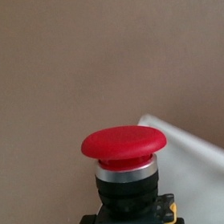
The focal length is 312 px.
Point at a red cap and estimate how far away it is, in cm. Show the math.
Position in the image: (123, 144)
Opposite edges: (82, 151), (164, 145)
Span in the image = √((164 - 82)² + (151 - 145)²) = 82 px
True span ≈ 3.8 cm
Depth = focal length · true span / span in the image = 312 · 3.8 / 82 = 14.5 cm
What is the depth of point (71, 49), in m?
0.393
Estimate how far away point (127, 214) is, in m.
0.143
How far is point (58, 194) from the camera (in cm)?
42.5
